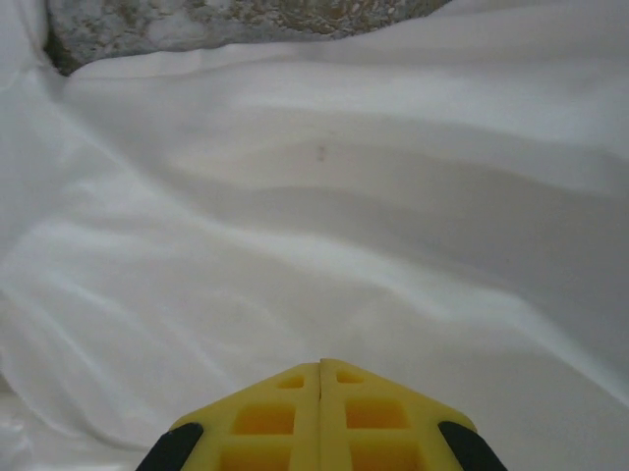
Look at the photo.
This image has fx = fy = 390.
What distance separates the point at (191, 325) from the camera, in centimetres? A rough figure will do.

18 centimetres or so.

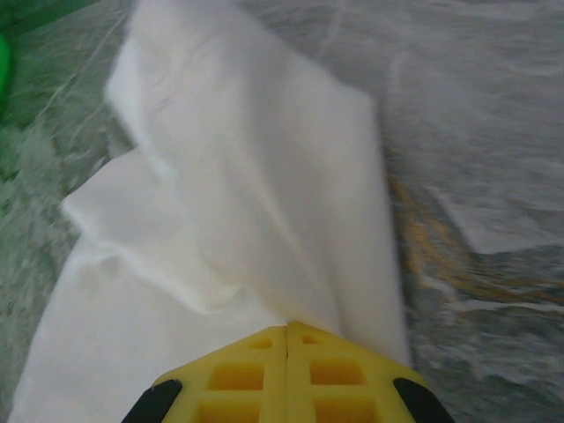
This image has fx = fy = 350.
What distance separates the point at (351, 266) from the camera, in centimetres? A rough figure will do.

9 centimetres or so.

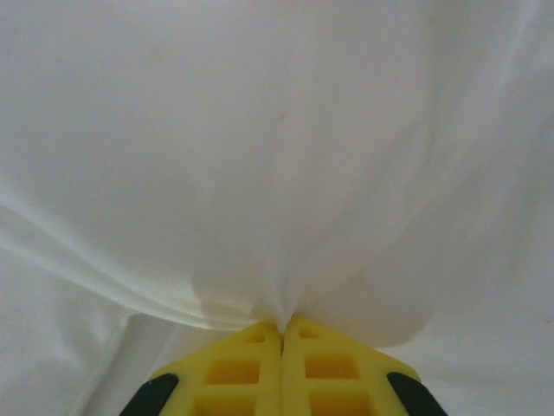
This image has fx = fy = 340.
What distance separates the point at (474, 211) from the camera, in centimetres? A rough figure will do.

11 centimetres or so.

